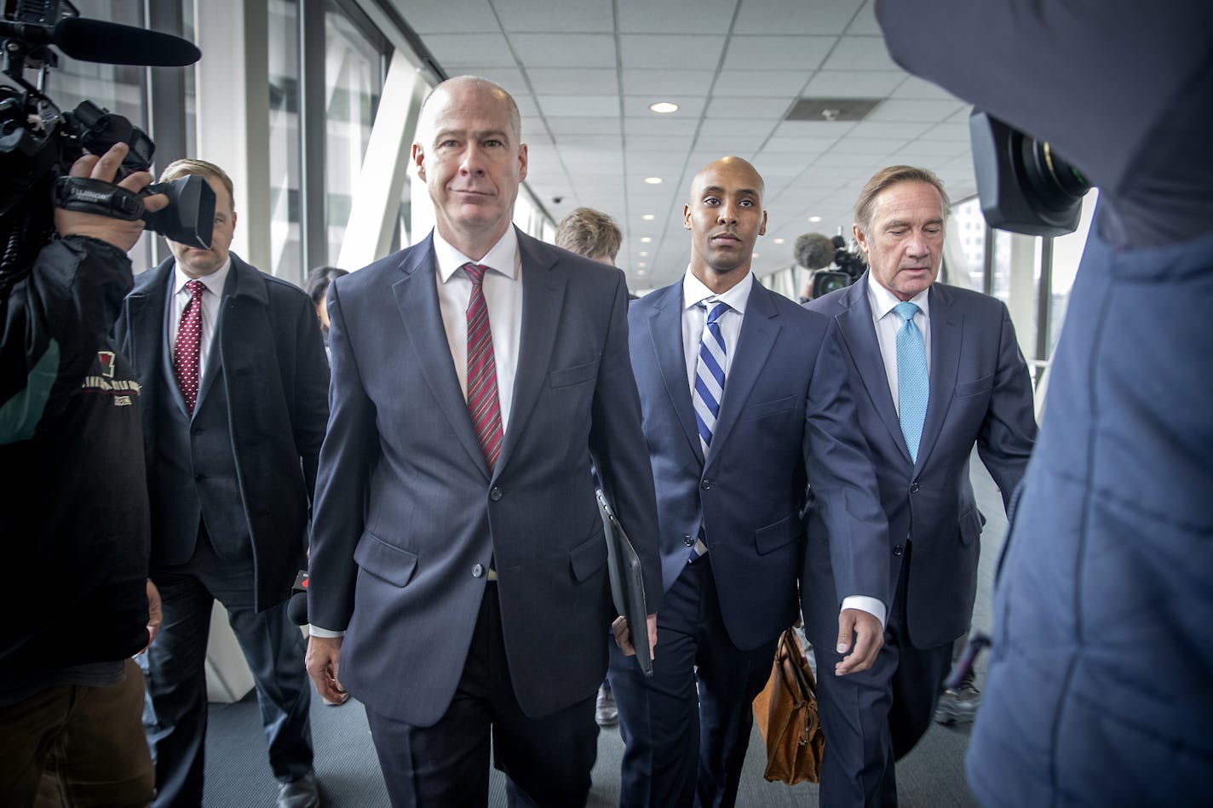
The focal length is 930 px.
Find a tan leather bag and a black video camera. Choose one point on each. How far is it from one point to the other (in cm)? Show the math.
Tan leather bag: at (790, 716), depth ~ 182.9 cm
Black video camera: at (1024, 180), depth ~ 96.8 cm
Offset in the image plane ~ 84.9 cm
Depth offset = 182.9 - 96.8 = 86.1 cm
Straight-line distance = sqrt(offset in the image plane**2 + depth offset**2) = sqrt(84.9**2 + 86.1**2) = 120.9 cm
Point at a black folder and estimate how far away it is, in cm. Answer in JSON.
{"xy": [625, 581], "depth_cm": 143.8}
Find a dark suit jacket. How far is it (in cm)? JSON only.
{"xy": [465, 510], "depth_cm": 135.3}
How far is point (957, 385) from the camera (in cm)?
178.8
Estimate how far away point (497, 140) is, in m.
1.459
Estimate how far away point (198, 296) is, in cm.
194.5
